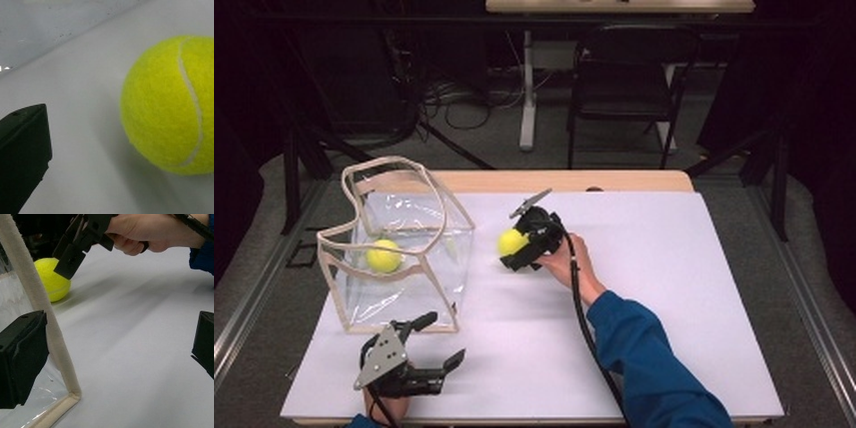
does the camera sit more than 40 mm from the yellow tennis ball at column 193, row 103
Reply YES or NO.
YES

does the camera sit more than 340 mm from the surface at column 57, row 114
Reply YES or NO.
NO

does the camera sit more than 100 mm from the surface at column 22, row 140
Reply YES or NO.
NO

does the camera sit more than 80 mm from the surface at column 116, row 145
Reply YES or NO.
YES

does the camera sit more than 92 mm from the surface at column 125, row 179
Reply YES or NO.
YES

